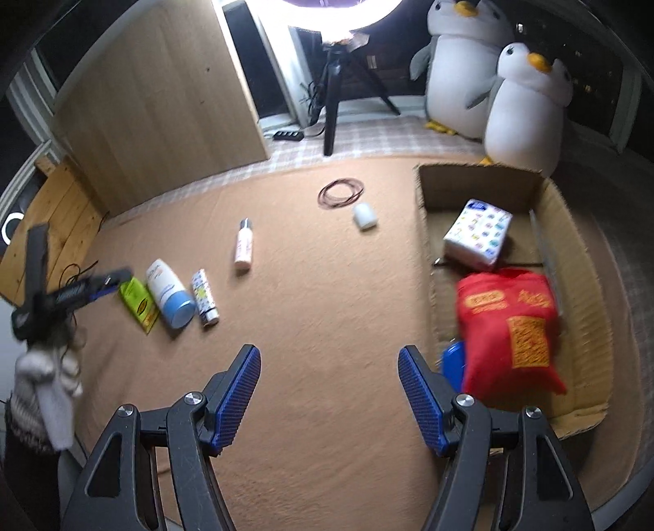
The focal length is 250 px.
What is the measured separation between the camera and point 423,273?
24.1 centimetres

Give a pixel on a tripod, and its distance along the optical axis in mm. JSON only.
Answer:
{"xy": [333, 93], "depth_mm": 309}

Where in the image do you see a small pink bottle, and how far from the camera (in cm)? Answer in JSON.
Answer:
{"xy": [244, 245], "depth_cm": 29.5}

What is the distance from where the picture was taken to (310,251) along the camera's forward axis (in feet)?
0.937

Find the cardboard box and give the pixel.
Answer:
[585, 311]

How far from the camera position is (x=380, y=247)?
266 mm

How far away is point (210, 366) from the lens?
247 millimetres

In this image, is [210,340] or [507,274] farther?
[210,340]

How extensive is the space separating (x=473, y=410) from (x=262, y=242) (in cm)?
29.3

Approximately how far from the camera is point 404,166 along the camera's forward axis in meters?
0.320

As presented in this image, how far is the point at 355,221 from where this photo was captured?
29.1 centimetres

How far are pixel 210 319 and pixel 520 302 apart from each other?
30.1cm

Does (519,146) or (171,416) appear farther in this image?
(519,146)

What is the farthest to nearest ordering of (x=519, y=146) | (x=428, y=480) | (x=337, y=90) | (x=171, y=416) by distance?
1. (x=337, y=90)
2. (x=519, y=146)
3. (x=428, y=480)
4. (x=171, y=416)

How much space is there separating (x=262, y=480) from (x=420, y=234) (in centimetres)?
29.7

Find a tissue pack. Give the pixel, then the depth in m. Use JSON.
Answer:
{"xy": [478, 233], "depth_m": 0.205}

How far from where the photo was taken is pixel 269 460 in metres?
0.188

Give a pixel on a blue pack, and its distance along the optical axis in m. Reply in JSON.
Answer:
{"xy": [454, 363], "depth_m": 0.167}

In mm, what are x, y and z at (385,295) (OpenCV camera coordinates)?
(55, 10, 240)

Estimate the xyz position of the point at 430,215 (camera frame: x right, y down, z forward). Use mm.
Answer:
(116, -79, 265)

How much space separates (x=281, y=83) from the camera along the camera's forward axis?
36.3 cm

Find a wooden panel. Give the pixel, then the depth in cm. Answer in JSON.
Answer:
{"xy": [164, 105], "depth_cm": 30.6}

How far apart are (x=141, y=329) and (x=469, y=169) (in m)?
0.476
